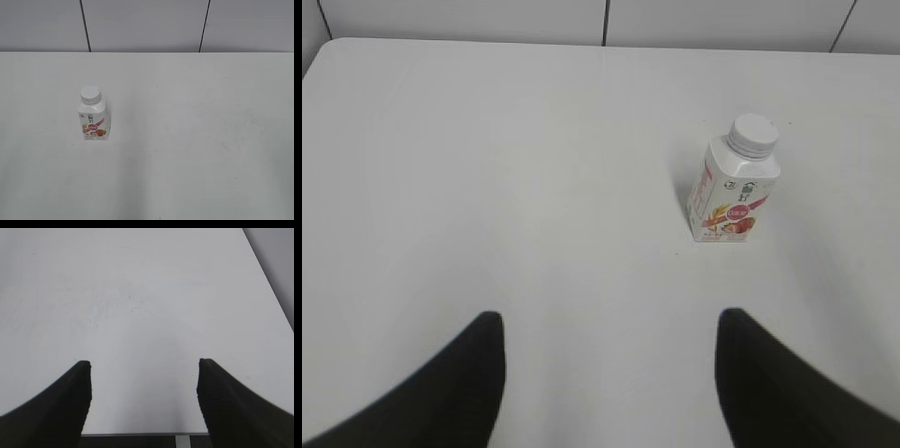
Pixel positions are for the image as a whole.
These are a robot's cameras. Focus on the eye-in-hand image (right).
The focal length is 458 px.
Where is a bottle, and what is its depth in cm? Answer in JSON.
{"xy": [734, 190], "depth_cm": 36.9}
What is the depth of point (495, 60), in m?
0.593
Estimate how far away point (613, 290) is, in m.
0.375
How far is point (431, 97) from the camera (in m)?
0.532
